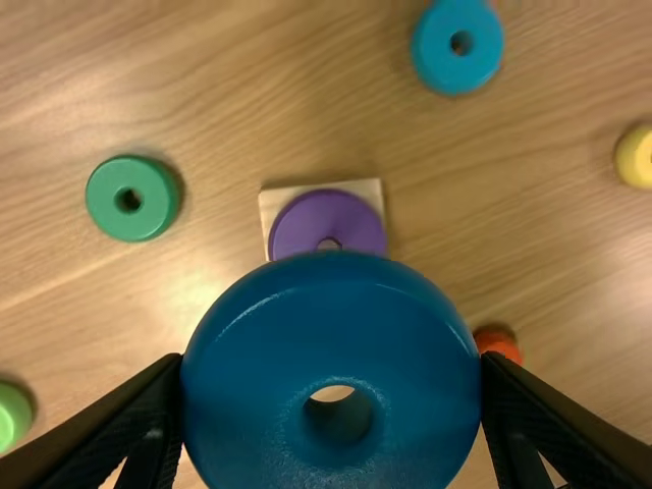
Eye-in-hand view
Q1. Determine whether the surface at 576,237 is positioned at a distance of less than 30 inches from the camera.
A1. yes

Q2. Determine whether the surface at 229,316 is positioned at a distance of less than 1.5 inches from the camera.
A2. no

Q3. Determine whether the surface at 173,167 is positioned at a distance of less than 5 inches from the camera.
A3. no

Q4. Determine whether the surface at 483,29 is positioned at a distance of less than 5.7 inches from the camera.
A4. no

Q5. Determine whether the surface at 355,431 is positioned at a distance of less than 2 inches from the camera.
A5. no

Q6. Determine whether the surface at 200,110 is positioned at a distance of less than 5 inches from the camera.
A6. no

